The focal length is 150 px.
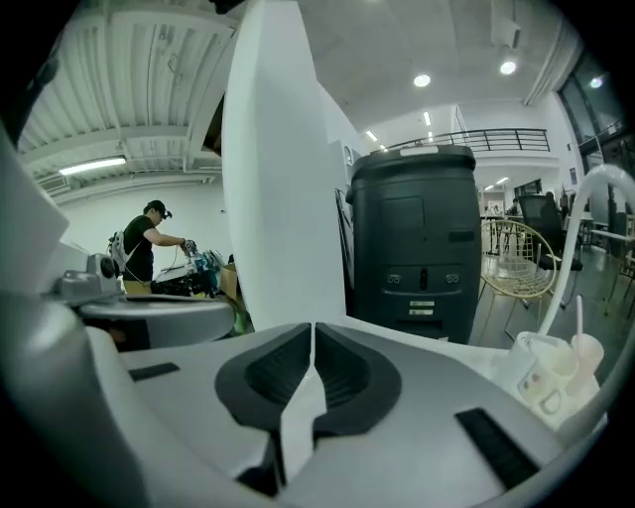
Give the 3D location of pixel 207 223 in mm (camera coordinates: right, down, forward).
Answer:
(-2562, -644, 3096)

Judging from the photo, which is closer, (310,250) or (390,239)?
(310,250)

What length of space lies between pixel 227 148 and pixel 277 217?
289mm

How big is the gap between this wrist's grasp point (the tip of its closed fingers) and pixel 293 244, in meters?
0.22

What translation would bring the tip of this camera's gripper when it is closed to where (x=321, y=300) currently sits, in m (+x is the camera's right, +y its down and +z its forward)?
(0.024, 0.078, 0.280)

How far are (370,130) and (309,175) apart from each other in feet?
20.33

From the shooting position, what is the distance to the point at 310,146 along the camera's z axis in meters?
0.34

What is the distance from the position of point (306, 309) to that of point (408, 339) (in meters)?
0.25

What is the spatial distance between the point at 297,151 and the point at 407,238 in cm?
46.0

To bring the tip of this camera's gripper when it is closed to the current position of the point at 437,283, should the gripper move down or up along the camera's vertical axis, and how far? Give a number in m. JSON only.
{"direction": "down", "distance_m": 0.070}

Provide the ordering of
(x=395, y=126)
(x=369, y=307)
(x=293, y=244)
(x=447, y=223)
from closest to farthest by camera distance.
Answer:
(x=293, y=244)
(x=447, y=223)
(x=369, y=307)
(x=395, y=126)

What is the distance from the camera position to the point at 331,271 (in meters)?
0.41

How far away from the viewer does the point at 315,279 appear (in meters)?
0.37

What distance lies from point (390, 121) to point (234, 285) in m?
6.44

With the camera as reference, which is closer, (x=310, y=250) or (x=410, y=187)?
(x=310, y=250)

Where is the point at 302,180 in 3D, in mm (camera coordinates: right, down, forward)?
(-31, -162, 323)

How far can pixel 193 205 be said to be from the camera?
9.254ft

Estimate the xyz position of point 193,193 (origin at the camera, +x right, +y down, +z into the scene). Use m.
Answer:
(-2.817, -1.318, 2.792)

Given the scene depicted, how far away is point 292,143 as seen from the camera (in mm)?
297

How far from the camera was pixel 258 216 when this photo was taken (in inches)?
10.27

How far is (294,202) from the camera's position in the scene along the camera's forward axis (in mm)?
310

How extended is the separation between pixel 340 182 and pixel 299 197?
1.70m

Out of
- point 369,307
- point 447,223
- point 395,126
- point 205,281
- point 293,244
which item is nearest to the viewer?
point 293,244

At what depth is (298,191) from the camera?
317mm

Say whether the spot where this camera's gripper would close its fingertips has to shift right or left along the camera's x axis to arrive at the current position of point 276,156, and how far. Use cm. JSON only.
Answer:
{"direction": "left", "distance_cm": 7.2}

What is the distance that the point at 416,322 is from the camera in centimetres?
52.2
